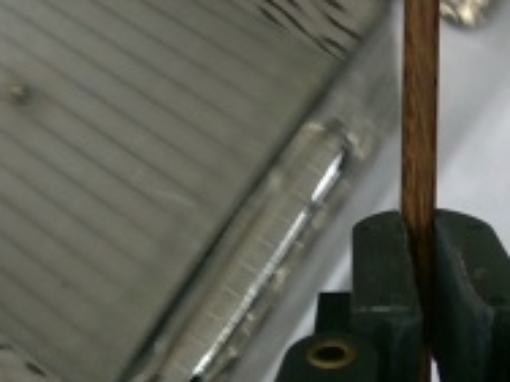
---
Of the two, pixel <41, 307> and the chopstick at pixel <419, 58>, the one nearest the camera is the chopstick at pixel <419, 58>.
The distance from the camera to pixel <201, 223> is 216 mm.
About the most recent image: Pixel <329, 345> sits 67 mm from the camera.
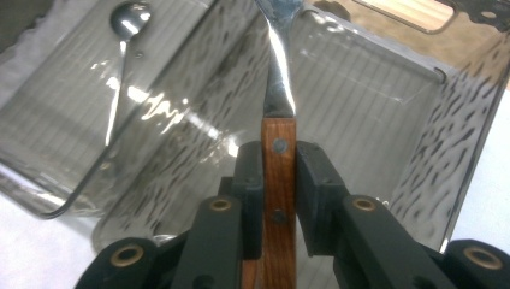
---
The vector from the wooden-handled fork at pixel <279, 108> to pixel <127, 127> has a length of 100 mm.
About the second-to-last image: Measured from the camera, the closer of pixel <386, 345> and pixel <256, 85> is pixel <386, 345>.
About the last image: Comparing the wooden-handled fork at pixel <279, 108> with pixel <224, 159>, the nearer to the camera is the wooden-handled fork at pixel <279, 108>.
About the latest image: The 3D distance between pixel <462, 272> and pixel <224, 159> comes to 178 mm.
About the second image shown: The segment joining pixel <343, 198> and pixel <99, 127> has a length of 221 mm.
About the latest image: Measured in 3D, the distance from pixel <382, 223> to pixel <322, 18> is 248 mm.
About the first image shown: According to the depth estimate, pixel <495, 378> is 67 mm from the camera.
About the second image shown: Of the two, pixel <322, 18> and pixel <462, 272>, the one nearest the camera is pixel <462, 272>.
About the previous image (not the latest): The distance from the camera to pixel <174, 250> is 217 mm.
